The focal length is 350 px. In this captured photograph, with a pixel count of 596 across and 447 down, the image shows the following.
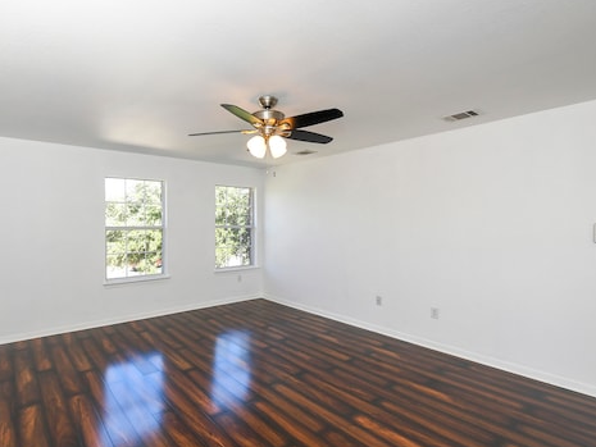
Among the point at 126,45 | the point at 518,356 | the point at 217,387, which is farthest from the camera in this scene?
the point at 518,356

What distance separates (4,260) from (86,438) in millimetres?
2833

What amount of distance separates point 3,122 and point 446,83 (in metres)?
4.08

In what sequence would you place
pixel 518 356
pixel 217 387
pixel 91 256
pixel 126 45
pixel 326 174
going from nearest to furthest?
pixel 126 45 → pixel 217 387 → pixel 518 356 → pixel 91 256 → pixel 326 174

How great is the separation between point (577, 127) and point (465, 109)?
907mm

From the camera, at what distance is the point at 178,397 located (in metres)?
2.75

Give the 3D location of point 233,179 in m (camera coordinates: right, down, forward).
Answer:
(-1.16, -0.77, 6.05)

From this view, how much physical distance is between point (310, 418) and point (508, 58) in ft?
8.97

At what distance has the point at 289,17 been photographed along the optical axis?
1.73 meters

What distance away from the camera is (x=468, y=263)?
13.1 feet

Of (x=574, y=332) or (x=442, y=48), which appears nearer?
(x=442, y=48)

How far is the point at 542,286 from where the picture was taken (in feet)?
11.5

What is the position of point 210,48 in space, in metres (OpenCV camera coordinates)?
(-0.51, -1.01, 1.96)

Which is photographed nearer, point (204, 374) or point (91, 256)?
point (204, 374)

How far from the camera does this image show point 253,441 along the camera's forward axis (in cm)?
226

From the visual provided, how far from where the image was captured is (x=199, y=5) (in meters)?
1.58

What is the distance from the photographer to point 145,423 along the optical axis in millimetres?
2366

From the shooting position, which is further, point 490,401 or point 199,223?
point 199,223

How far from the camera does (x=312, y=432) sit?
2.41 meters

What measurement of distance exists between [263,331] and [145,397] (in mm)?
1997

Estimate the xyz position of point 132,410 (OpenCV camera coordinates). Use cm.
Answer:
(-127, 143, 252)

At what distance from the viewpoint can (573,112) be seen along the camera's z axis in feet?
10.9

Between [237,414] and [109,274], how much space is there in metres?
3.18
